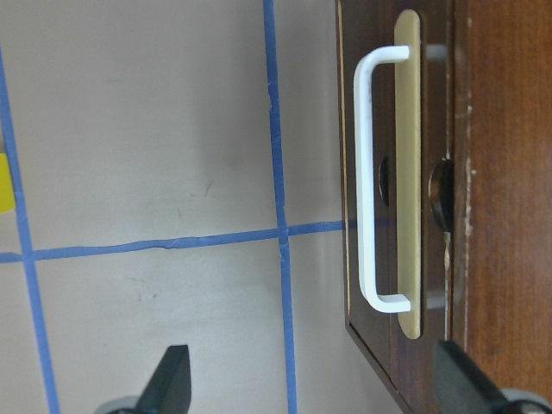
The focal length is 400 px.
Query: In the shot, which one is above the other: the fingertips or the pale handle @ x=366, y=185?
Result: The pale handle @ x=366, y=185.
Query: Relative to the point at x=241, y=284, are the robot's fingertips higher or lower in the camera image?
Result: Lower.
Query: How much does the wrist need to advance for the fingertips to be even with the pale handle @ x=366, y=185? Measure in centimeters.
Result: Roughly 10.7 centimeters.
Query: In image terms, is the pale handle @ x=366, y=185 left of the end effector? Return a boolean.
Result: False
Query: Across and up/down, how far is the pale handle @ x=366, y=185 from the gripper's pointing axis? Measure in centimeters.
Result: Right 4.4 centimeters / up 6.1 centimeters.
